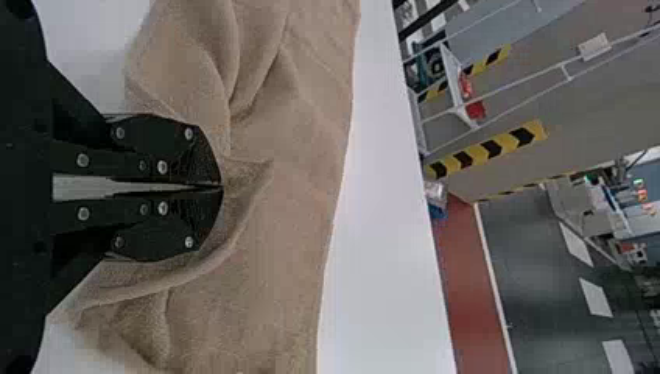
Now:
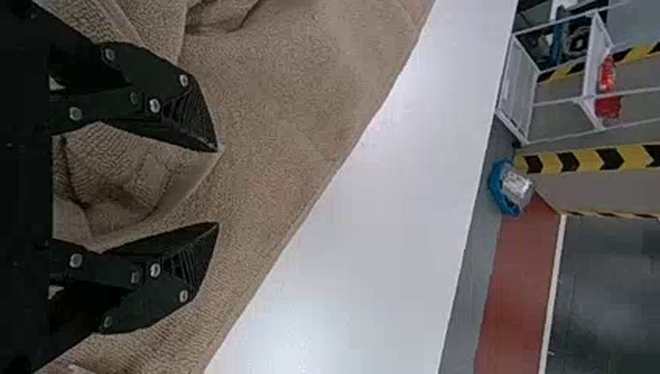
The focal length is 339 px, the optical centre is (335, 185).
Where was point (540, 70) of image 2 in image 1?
[418, 94]
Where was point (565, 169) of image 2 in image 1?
[463, 165]
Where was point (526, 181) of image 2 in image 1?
[439, 185]
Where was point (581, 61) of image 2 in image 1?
[444, 80]
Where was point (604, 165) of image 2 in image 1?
[490, 154]
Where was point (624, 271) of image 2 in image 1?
[534, 236]
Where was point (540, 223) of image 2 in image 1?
[461, 217]
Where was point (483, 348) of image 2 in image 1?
[457, 343]
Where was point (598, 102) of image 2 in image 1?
[467, 108]
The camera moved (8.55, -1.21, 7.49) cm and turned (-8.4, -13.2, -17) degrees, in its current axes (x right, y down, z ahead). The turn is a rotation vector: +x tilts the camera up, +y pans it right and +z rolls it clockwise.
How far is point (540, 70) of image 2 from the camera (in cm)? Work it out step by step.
Same point in image 1: (418, 94)
Lens distortion: small
Corrected for the turn = (418, 94) rotated by (8.4, 13.2, 17) degrees = (549, 72)
Shift in x = 549 - 540 = 9 px, too small to triangulate
Depth ≈ 230.3 cm
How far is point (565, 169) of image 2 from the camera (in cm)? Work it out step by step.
Same point in image 1: (463, 165)
Lens distortion: small
Corrected for the turn = (463, 165) rotated by (8.4, 13.2, 17) degrees = (572, 166)
Shift in x = 572 - 565 = 7 px, too small to triangulate
Depth ≈ 191.0 cm
